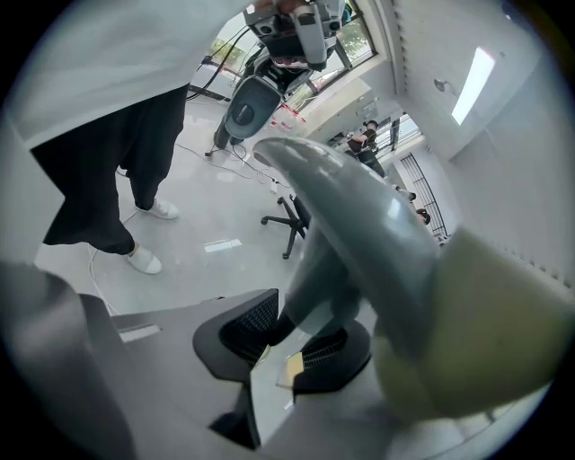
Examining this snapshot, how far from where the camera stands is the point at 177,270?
639mm

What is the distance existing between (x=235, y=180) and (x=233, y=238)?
0.582 meters

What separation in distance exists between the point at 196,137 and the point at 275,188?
1.004 m

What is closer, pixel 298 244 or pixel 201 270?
pixel 201 270

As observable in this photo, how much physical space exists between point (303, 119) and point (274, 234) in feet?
7.577

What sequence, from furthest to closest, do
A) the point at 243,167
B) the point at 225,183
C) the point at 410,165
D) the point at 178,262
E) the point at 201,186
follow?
the point at 410,165, the point at 243,167, the point at 225,183, the point at 201,186, the point at 178,262

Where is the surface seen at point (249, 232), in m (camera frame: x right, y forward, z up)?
(-0.329, 1.109, -0.052)

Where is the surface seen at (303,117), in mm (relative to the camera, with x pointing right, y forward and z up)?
(293, 2310, 2199)

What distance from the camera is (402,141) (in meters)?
4.615

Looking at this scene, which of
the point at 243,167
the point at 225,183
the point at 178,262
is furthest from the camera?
the point at 243,167

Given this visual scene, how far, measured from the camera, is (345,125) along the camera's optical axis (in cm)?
230.3

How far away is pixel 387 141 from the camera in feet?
14.628

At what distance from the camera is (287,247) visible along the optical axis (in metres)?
1.260

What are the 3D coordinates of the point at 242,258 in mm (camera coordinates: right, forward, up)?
(-348, 972, -242)

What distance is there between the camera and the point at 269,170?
163.1cm

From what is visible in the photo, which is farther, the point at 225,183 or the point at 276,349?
the point at 225,183

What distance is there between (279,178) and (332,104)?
6.094 feet

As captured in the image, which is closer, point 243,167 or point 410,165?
point 243,167

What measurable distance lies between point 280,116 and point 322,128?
84.2cm

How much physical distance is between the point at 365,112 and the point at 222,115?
2.600 meters

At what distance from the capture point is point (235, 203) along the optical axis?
1118 millimetres

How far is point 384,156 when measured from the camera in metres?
5.638

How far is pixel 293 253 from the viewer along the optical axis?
1389mm
